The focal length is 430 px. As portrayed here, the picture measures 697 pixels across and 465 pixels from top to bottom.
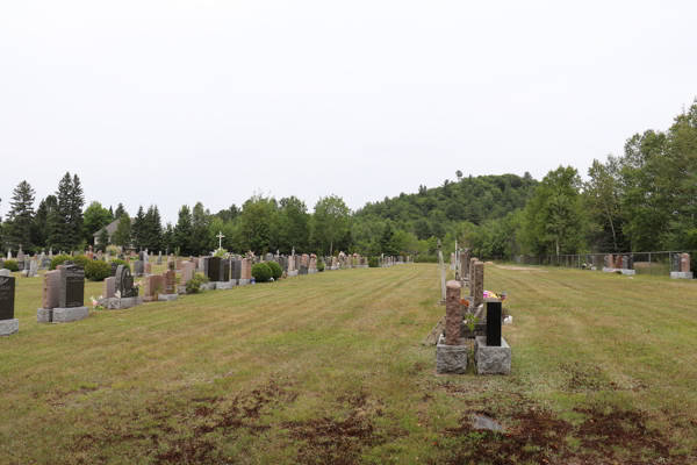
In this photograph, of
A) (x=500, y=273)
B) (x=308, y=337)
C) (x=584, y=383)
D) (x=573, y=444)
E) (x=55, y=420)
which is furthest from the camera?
(x=500, y=273)

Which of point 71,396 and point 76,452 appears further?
point 71,396

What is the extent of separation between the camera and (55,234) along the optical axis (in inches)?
2741

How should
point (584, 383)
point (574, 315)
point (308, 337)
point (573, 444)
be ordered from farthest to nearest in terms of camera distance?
point (574, 315)
point (308, 337)
point (584, 383)
point (573, 444)

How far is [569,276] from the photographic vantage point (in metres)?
30.1

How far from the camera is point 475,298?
419 inches

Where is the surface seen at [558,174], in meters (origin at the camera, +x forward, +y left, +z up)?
(59.56, -29.23, 8.02)

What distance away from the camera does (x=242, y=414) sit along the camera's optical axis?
5246mm

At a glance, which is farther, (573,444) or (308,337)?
(308,337)

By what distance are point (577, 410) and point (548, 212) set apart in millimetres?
56518

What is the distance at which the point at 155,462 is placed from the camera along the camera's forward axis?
162 inches

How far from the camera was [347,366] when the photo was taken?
7207 mm

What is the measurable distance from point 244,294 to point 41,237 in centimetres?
7791

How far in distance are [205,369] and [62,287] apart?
6.91 meters

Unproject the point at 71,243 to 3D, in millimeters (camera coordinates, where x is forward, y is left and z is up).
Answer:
(70375, 45634, -1818)

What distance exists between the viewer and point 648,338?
28.0ft

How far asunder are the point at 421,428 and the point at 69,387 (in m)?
5.10

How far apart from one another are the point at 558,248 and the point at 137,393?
56025mm

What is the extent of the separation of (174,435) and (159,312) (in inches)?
375

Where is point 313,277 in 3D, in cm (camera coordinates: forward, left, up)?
(3059, 254, -320)

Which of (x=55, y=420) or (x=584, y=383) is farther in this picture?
(x=584, y=383)

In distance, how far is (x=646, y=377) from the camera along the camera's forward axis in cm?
623

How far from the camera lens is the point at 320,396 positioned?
583cm
